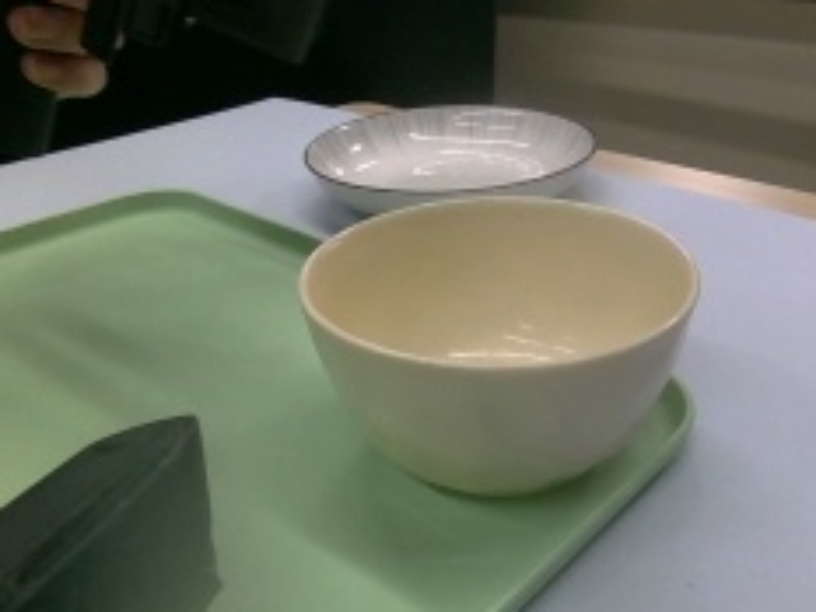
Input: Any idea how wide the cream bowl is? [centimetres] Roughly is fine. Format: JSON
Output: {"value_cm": 10}
